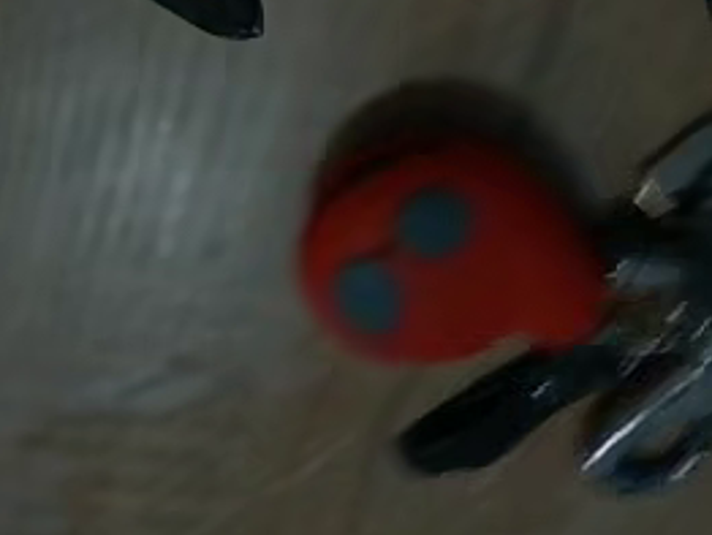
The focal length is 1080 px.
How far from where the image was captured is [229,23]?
0.103m

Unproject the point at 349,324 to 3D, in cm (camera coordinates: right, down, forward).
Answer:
(-0.1, 0.9, 17.4)

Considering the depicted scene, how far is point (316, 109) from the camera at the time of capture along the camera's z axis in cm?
16.3

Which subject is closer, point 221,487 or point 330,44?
point 330,44

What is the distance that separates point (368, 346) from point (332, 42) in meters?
0.050

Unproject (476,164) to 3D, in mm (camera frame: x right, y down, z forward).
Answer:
(18, -16, 163)

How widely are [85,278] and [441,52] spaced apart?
0.233ft

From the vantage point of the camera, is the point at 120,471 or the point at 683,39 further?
the point at 120,471

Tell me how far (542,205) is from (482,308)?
0.74 inches

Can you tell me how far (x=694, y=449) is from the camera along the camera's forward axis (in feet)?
0.680

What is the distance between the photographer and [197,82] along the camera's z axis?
15.9 centimetres

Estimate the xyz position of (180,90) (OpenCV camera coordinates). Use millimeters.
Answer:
(-26, -26, 159)

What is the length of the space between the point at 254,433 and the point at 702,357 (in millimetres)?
85

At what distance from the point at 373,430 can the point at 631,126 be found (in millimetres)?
80

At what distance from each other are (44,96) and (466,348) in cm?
7.6

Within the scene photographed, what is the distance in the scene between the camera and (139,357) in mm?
196

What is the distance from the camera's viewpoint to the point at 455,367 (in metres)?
0.201

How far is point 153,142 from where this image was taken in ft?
0.540

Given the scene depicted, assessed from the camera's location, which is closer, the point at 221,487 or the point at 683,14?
the point at 683,14

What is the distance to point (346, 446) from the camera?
0.215m

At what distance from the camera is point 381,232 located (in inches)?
6.44
